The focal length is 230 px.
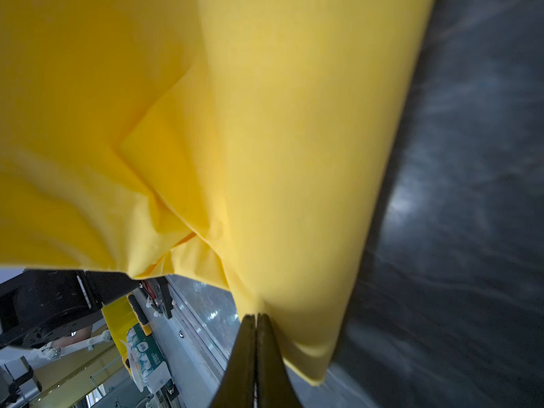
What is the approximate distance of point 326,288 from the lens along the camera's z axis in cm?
7.3

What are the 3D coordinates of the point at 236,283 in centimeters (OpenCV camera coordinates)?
(-1.5, 3.1, 9.7)

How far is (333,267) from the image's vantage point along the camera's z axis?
68 mm

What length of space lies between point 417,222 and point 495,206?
0.01 m

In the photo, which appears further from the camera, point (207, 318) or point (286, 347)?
point (207, 318)

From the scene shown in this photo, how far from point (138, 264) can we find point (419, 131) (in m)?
0.12

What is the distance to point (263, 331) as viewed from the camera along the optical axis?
82 millimetres

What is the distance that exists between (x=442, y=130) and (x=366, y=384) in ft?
0.26

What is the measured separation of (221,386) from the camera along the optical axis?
61 mm

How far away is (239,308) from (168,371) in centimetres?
65.2

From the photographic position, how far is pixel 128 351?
1.889 ft

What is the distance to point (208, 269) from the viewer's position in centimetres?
11.0

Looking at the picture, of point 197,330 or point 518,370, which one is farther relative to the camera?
point 197,330

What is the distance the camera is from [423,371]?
0.07 m

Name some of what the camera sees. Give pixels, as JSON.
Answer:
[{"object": "napkin", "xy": [278, 141]}]

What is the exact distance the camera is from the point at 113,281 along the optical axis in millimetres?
297

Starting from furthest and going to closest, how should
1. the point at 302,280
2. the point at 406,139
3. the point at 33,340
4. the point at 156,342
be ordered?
the point at 156,342 > the point at 33,340 > the point at 302,280 > the point at 406,139

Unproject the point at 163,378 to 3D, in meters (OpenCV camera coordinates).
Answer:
(-0.281, 0.419, 0.579)
